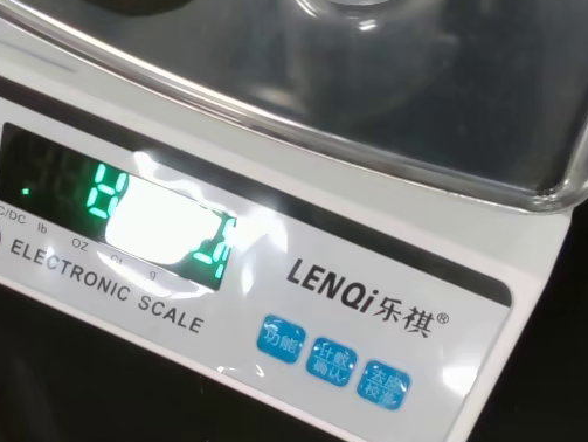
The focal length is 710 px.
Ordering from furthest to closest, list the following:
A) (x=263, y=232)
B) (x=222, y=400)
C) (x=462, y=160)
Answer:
(x=222, y=400), (x=263, y=232), (x=462, y=160)

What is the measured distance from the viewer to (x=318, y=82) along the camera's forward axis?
0.192 meters

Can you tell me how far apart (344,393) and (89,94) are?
114mm

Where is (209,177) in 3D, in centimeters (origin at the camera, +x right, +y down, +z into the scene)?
(-2.4, -1.2, 20.2)

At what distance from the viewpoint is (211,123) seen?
0.649 feet

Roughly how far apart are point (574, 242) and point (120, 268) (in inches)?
5.78

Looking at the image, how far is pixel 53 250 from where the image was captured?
22.4 centimetres

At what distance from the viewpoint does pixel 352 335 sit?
205mm

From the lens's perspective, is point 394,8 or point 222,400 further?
point 222,400

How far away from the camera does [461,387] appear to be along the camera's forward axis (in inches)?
7.94

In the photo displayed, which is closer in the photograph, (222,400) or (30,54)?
(30,54)

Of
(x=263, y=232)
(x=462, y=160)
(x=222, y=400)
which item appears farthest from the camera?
(x=222, y=400)

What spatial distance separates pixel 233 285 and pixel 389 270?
0.047 meters

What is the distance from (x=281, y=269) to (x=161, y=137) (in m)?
0.051

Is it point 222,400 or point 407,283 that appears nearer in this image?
point 407,283

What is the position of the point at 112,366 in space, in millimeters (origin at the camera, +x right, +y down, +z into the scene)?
(-61, 49, 242)

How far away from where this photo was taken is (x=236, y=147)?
0.198 meters

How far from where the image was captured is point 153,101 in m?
0.200

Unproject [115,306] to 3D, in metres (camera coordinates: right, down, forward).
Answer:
(-0.056, 0.027, 0.224)

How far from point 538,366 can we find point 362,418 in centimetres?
6.3

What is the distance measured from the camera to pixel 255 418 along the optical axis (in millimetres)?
236

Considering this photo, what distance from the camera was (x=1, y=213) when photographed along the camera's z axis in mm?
225

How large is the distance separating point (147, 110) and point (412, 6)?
7.8cm
